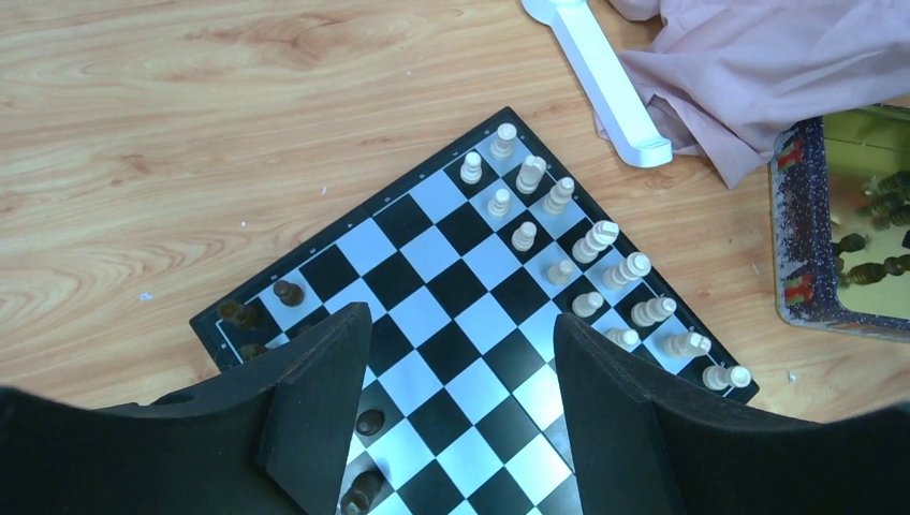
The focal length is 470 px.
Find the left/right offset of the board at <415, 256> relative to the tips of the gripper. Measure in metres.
Left by 0.035 metres
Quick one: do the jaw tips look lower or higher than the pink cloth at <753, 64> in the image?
Lower
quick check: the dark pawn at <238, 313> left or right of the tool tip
Left
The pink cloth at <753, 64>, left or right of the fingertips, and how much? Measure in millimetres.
Right by 203 millimetres
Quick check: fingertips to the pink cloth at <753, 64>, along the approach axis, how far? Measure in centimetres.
23.8 centimetres
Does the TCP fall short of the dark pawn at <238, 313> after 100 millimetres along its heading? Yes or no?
No
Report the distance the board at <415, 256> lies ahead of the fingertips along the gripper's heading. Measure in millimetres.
133 millimetres
